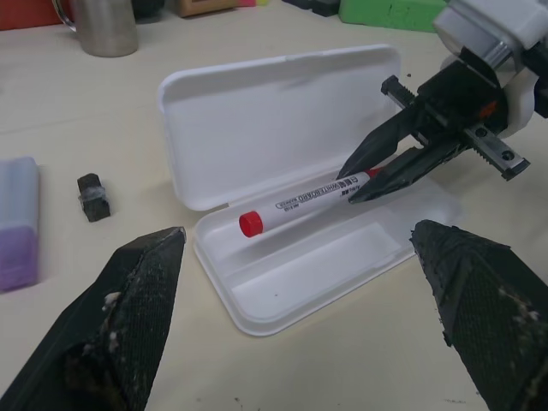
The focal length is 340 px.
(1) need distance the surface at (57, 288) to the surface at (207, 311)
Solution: That's roughly 0.096 m.
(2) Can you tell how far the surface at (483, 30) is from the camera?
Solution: I'd estimate 0.173 m.
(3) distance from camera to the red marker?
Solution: I'd estimate 0.237 m.
